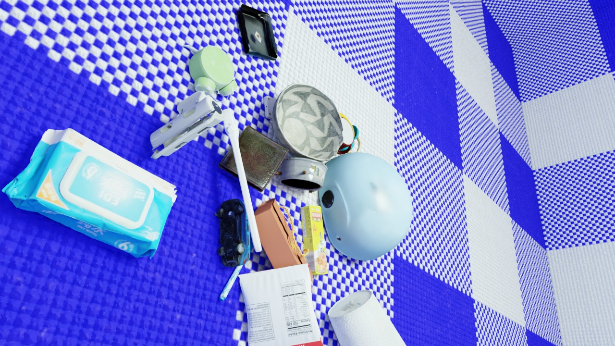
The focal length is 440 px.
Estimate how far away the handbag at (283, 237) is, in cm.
84.6
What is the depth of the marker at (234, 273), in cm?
79.0
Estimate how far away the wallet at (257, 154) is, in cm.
85.5
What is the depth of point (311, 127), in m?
0.918
